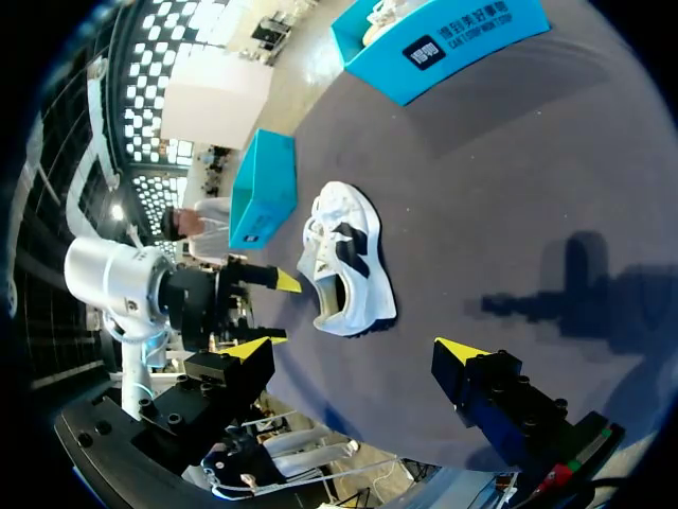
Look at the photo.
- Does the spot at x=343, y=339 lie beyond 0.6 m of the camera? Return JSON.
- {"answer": false}
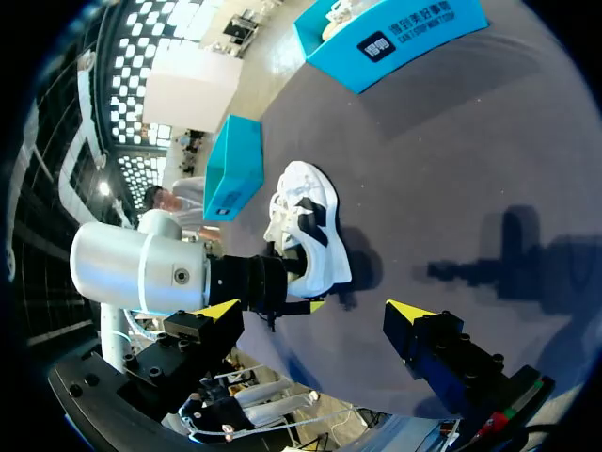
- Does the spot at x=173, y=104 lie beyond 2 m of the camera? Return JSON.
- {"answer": true}
